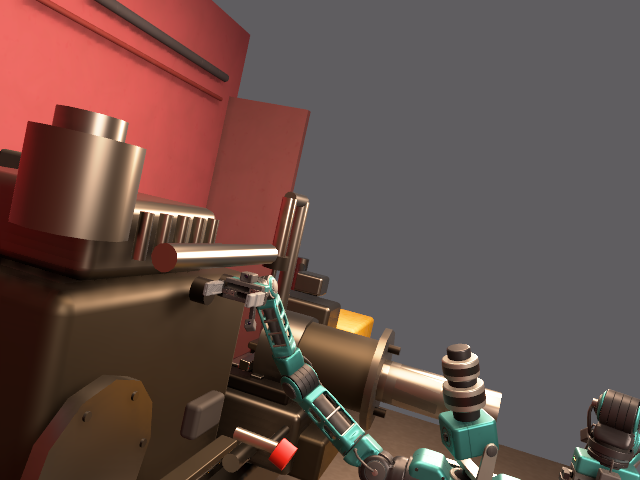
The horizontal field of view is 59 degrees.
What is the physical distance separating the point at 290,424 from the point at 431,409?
56.8 cm

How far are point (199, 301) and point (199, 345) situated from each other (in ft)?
0.815

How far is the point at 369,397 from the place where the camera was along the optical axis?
7.241 feet

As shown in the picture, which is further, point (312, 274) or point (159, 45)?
point (159, 45)

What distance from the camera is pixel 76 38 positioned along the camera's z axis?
3.178 m

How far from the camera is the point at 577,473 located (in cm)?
95.2

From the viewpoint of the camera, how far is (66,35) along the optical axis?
3.105m

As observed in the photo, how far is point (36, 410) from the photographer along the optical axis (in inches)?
48.70

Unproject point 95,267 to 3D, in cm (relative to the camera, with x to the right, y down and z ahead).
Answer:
(-55.0, 6.7, 138.6)

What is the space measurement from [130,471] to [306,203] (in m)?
1.460

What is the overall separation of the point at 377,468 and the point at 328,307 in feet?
6.345

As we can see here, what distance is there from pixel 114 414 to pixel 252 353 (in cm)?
114.0

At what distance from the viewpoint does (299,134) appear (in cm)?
481.3

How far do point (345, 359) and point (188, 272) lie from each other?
2.580 ft

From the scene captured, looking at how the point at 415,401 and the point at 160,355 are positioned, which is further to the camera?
the point at 415,401

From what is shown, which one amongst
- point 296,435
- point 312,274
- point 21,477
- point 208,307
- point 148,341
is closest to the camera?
point 21,477

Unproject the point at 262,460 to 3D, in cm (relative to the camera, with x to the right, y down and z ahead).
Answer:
(-23.0, 88.3, 226.4)

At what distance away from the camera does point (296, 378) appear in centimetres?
151.3

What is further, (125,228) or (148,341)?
(148,341)

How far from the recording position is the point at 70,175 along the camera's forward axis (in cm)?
117.6

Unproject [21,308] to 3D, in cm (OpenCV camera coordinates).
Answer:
(-65.4, 15.0, 123.9)

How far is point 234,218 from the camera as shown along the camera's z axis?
497.3 centimetres

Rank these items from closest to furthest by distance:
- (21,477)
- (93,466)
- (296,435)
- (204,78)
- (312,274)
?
(21,477) < (93,466) < (296,435) < (312,274) < (204,78)
